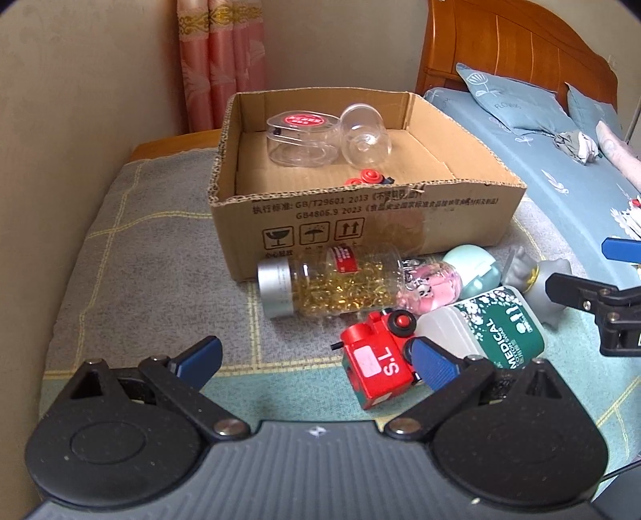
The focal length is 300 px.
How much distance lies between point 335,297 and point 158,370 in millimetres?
124

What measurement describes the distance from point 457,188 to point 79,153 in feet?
1.242

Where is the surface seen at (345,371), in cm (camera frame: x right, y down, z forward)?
(1.8, 6.6, 18.2)

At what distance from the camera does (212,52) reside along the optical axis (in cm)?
49.6

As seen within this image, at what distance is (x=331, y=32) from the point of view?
99.1cm

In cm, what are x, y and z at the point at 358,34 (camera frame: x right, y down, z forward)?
(18.2, -102.7, 100.7)

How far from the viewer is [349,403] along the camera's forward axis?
0.170 meters

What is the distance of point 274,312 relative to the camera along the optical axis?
0.187 meters

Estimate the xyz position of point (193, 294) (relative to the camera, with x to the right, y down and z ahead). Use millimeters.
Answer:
(-94, 20, 213)

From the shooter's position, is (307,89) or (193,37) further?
(193,37)

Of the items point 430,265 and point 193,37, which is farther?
point 193,37

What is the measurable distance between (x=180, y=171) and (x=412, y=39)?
4.351 ft

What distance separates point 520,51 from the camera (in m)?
0.910

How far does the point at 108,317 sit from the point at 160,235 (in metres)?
0.090

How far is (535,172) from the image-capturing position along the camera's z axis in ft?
2.073

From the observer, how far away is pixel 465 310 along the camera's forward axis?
166mm

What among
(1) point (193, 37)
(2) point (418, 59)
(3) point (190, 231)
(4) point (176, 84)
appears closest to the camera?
(3) point (190, 231)

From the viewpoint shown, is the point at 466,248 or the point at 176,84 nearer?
the point at 466,248

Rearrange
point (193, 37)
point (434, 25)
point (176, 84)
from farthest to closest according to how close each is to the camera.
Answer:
point (434, 25) → point (176, 84) → point (193, 37)

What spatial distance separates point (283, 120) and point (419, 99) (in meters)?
0.200

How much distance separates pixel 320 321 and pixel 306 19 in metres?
1.299

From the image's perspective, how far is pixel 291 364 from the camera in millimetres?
186

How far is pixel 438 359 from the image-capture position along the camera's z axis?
0.109 meters
